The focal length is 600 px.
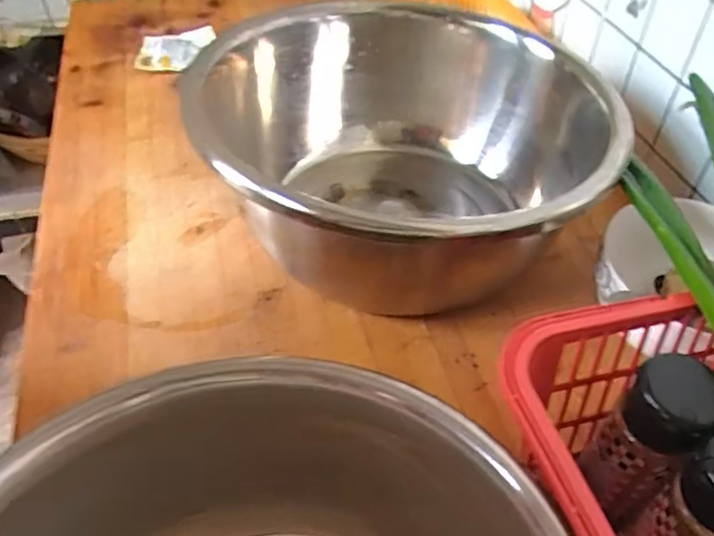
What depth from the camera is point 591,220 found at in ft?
1.628

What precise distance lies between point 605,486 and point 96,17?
0.766 meters

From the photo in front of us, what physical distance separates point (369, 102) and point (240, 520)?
41.6 cm

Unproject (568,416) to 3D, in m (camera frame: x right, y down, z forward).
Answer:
(0.115, 0.080, 0.316)

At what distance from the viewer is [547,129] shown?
0.451 m

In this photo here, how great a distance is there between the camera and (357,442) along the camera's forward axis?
0.884 ft

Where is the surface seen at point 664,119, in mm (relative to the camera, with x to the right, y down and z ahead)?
(259, -124, 503)

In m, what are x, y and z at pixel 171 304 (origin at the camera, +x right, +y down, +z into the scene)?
(-0.129, 0.027, 0.432)

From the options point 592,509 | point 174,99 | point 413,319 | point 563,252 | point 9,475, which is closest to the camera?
point 592,509

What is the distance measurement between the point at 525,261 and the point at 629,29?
0.268 m

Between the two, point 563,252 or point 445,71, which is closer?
point 563,252

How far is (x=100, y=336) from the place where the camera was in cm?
40.9

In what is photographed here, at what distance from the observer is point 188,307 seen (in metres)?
0.430

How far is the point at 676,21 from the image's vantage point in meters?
0.473

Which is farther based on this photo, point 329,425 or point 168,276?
point 168,276

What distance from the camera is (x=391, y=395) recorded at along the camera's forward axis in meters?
0.259

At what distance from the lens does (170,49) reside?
683 mm

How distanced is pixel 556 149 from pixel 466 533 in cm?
30.0

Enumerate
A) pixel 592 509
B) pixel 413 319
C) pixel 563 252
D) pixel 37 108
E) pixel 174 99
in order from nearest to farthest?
pixel 592 509 → pixel 413 319 → pixel 563 252 → pixel 174 99 → pixel 37 108

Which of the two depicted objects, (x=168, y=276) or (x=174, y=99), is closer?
(x=168, y=276)

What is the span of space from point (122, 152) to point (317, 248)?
277 mm

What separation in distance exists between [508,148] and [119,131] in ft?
1.157

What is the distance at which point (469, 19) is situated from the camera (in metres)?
0.506
